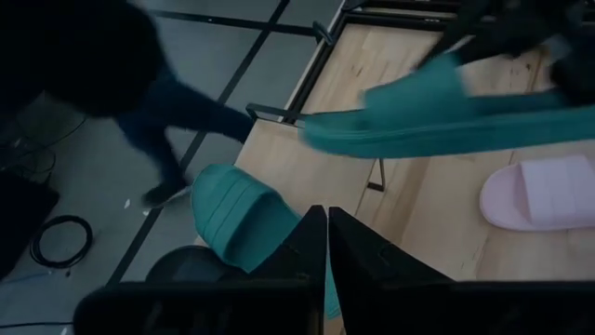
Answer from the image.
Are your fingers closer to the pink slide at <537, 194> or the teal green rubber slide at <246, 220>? The teal green rubber slide.
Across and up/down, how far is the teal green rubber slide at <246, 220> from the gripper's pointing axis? 7.1 cm left / 11.6 cm down.
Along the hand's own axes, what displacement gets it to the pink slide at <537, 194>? 31.0 cm right / 11.1 cm down / 27.1 cm forward.
